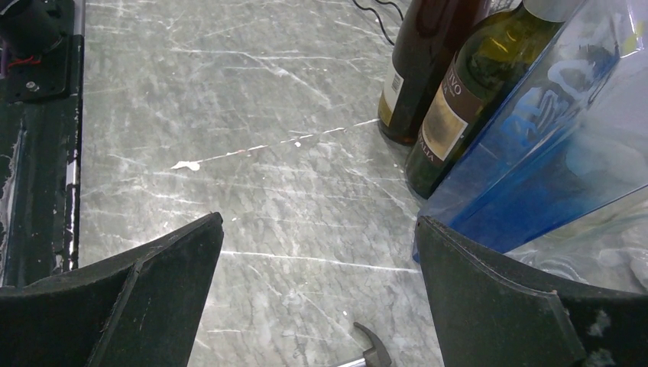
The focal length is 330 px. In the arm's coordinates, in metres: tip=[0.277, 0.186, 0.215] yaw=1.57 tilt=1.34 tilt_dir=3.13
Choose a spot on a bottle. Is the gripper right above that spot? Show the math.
Bottle: at (439, 21)
Spot straight below the gripper: (316, 293)
Error right in the image ≈ 0.098 m
Error up in the image ≈ 0.191 m
Image right, in the arm's axes = (cos(yaw), sin(yaw)) = (cos(1.57), sin(1.57)) = (0.001, 1.000)
Image up, in the arm's axes = (-sin(yaw), cos(yaw)) = (-1.000, 0.001)
Move = error right × image right + error up × image up = 0.098 × (0.001, 1.000) + 0.191 × (-1.000, 0.001) = (-0.191, 0.098) m
Target = tip + move = (0.277, 0.186) + (-0.191, 0.098) = (0.086, 0.284) m
Distance to move = √((-0.191)² + 0.098²) = 0.215 m
Lined up (within 0.02 m)? 0.215 ≥ 0.02, so no
